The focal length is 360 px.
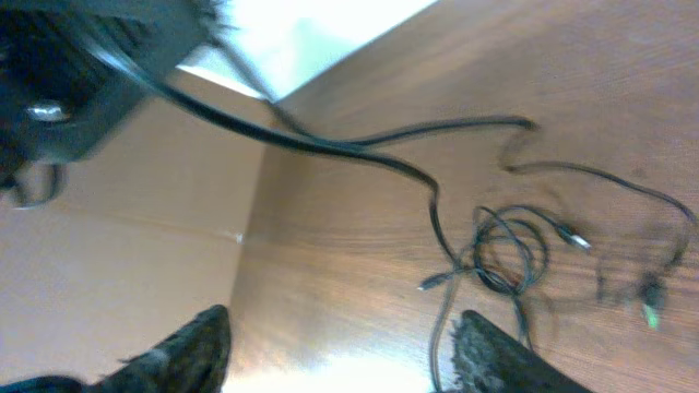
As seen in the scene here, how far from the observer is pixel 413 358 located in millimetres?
434

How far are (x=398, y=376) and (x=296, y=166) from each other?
21.03 inches

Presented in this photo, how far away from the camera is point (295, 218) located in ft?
2.58

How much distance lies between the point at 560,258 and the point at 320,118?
23.42 inches

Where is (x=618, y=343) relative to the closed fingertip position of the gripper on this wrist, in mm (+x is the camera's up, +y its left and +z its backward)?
(-81, -215, -182)

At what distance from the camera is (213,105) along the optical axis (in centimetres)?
98.3

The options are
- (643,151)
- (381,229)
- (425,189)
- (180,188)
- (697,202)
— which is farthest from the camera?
(180,188)

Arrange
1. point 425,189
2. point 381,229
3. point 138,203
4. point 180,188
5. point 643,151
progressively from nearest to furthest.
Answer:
1. point 643,151
2. point 425,189
3. point 381,229
4. point 138,203
5. point 180,188

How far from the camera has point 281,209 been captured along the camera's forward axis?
0.86 m

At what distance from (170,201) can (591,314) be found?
90.3cm

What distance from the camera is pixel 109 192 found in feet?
2.73

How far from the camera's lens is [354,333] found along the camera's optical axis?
532 millimetres

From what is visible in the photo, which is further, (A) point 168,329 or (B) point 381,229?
(A) point 168,329

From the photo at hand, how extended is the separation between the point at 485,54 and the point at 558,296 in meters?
0.31

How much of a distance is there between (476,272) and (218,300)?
2.568 ft

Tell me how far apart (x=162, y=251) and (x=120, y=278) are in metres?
0.11

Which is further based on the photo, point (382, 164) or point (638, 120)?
point (382, 164)

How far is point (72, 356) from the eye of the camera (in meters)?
0.78

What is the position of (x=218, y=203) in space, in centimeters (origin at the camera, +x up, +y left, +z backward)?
(-2.1, 35.2, -97.7)

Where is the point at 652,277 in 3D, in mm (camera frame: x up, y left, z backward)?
(-63, -235, -270)

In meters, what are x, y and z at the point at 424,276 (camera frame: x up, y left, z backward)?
(-0.103, -0.099, -0.451)

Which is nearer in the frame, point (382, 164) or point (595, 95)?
point (595, 95)

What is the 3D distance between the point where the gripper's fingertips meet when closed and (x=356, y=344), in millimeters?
467

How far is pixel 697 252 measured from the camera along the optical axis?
25.4 centimetres

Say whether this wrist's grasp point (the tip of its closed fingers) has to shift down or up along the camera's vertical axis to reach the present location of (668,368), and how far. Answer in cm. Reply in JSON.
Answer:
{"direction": "down", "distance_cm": 8.8}

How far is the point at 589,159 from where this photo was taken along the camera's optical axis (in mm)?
327

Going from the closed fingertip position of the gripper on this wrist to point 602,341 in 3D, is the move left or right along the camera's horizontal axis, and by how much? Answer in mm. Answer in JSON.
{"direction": "right", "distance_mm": 208}
